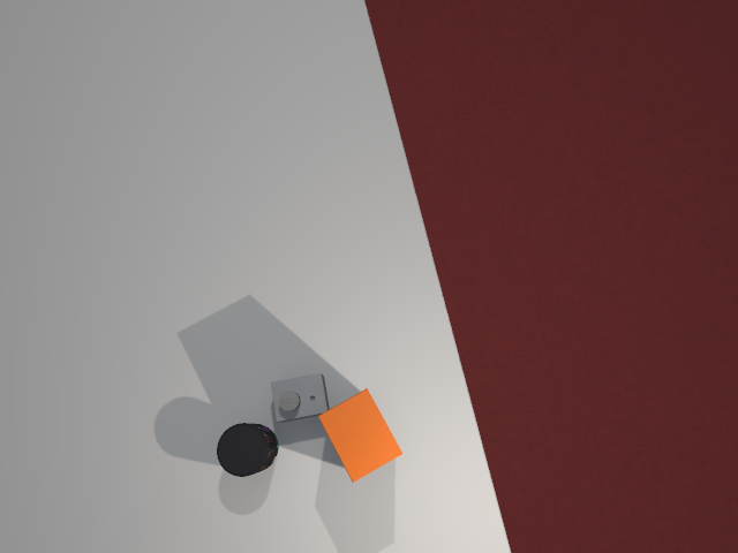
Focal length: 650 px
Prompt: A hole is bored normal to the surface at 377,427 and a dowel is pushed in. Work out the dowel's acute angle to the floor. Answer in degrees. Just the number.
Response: 90

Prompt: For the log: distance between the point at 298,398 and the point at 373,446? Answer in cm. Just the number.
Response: 18

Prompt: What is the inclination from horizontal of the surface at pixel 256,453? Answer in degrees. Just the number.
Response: 0

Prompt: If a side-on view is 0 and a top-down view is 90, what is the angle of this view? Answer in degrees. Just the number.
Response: 77

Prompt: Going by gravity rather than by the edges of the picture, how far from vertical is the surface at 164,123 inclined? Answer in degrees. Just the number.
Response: 90

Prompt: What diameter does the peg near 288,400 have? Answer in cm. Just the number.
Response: 3

